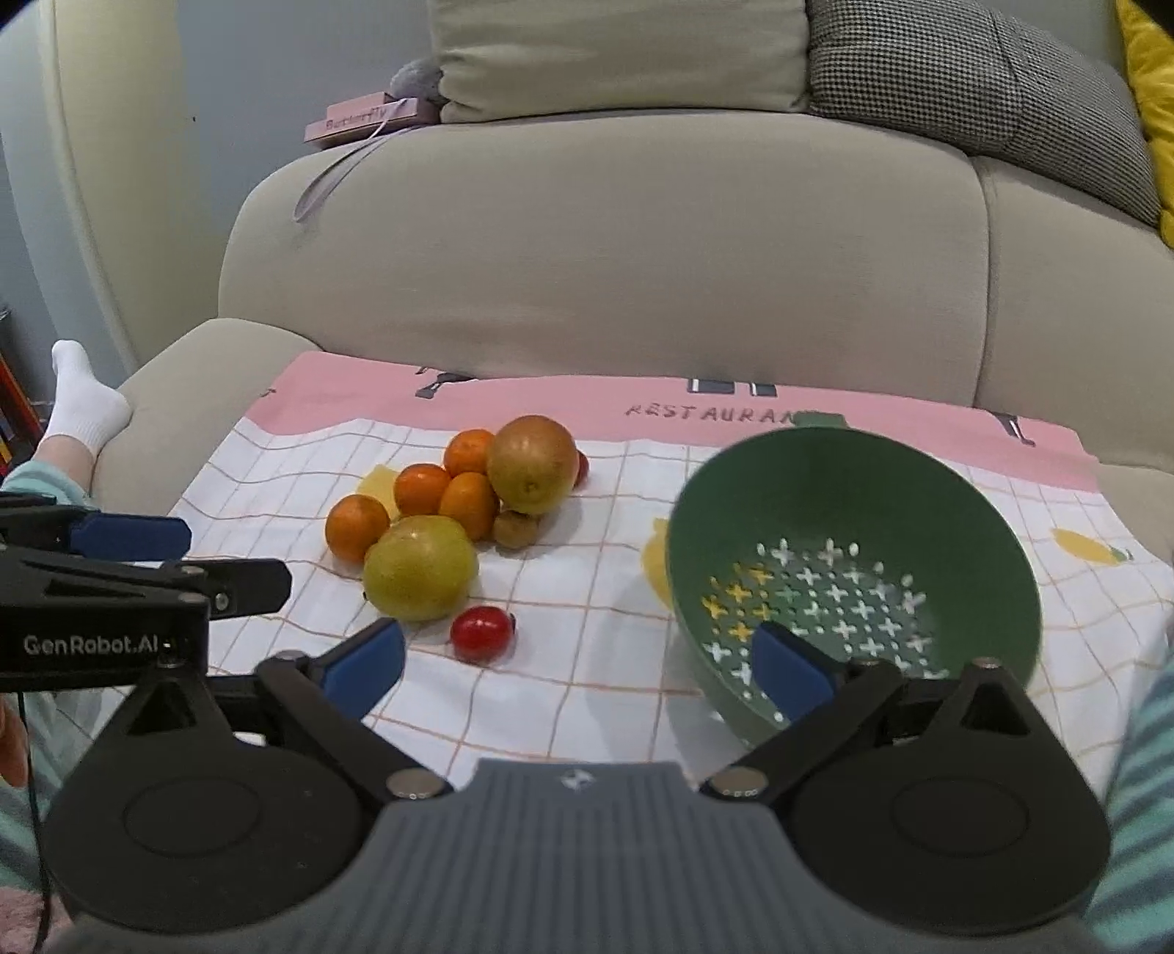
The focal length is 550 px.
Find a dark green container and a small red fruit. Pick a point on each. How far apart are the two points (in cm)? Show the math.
Dark green container: at (841, 534), depth ≈ 31.4 cm
Small red fruit: at (483, 630), depth ≈ 28.8 cm
Offset in the image plane ≈ 22.1 cm
Depth offset = 31.4 - 28.8 = 2.6 cm
Total distance = √(offset in the image plane² + depth offset²) = √(22.1² + 2.6²) = 22.3 cm
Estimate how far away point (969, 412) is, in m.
0.431
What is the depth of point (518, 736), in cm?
25.4
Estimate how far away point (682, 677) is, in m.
0.272
